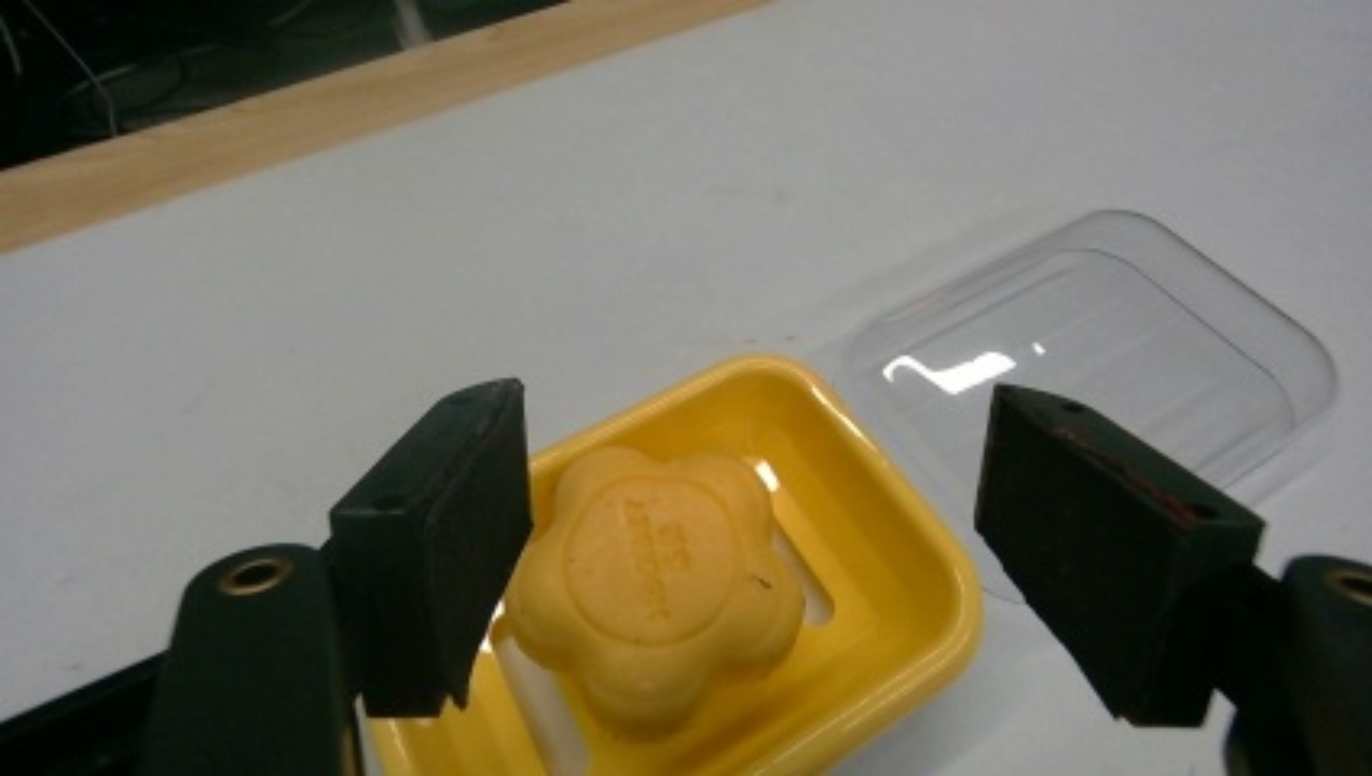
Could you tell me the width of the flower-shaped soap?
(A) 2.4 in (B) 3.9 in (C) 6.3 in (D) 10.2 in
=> A
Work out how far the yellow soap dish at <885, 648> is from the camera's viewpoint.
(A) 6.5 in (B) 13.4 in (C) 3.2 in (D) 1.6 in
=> A
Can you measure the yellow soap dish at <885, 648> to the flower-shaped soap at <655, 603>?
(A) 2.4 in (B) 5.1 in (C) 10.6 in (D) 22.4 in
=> A
